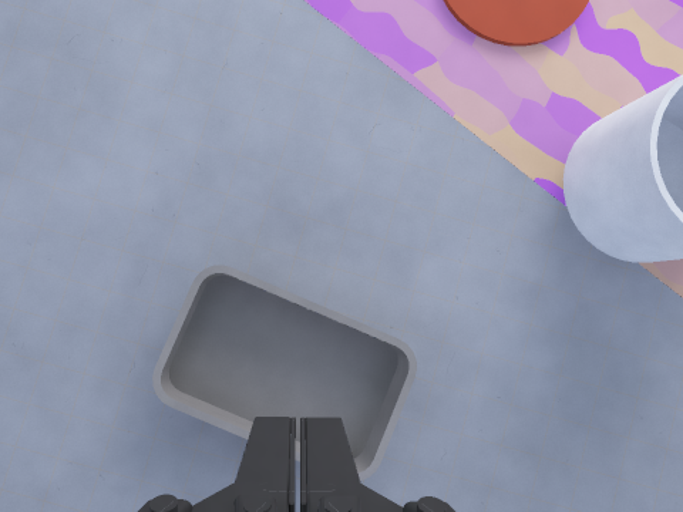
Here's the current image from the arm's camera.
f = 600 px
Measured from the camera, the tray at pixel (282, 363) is 31.8 cm away.
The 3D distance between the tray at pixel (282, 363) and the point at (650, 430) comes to 20.5 cm.
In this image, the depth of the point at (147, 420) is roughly 31.0 cm.
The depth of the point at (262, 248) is 32.4 cm.
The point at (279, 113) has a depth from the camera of 33.1 cm.
